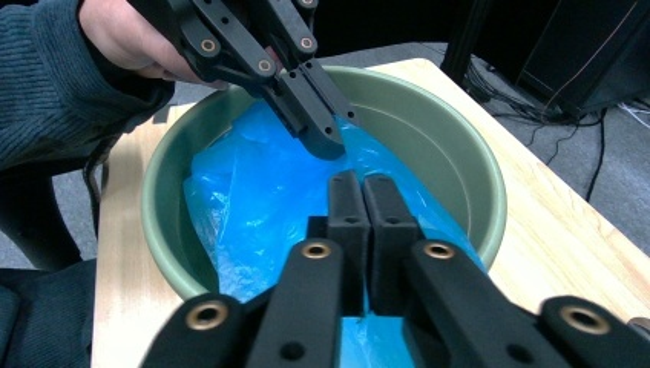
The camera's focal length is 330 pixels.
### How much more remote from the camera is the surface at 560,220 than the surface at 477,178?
8.1 inches

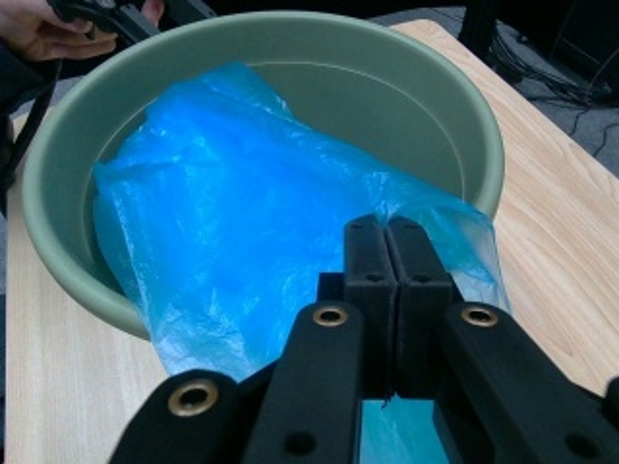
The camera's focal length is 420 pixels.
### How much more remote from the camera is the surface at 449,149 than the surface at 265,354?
4.3 inches

